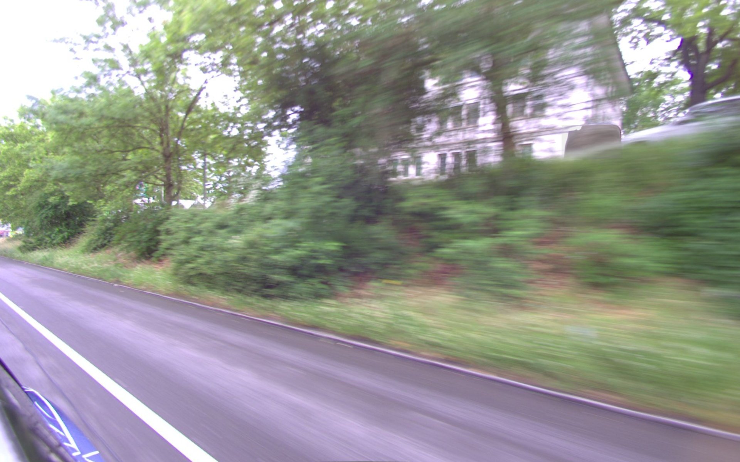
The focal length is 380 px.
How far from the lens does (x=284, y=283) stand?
859cm

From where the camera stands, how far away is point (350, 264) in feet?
28.1

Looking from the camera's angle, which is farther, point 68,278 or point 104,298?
point 68,278

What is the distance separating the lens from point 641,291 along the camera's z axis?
563 centimetres

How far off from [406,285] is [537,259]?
2486 mm

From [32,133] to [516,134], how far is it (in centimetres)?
3763

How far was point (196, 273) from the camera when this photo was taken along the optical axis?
10686 millimetres

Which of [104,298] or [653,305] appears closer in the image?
[653,305]

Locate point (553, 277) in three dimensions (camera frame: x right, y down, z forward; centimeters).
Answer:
(319, 77, 648)

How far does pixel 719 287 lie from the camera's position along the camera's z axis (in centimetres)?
511

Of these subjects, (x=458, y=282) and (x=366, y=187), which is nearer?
(x=458, y=282)

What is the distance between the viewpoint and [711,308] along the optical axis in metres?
4.92

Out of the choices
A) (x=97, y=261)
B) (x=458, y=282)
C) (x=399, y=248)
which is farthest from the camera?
(x=97, y=261)

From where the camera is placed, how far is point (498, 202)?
663cm

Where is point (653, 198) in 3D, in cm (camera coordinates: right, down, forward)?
(527, -55, 701)

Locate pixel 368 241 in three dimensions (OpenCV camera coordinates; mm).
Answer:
(87, 265, 8625)

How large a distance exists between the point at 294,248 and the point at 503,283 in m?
4.15

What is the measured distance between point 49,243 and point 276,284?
31.4m

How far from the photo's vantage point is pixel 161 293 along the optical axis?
11335 mm

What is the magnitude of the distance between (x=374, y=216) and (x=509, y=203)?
12.8 feet

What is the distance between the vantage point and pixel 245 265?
8.66 metres

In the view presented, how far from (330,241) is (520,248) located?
3574mm

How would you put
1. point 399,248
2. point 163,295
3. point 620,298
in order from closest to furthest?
point 620,298 < point 399,248 < point 163,295
